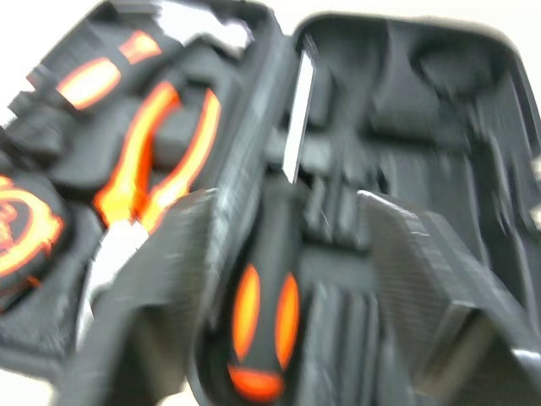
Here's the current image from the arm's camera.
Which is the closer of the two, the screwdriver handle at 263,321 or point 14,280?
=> screwdriver handle at 263,321
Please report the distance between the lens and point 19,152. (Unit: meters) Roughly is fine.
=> 0.17
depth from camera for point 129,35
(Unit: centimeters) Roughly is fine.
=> 22
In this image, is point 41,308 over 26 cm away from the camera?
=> no
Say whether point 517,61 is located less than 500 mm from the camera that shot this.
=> yes
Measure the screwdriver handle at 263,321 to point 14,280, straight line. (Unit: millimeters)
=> 115
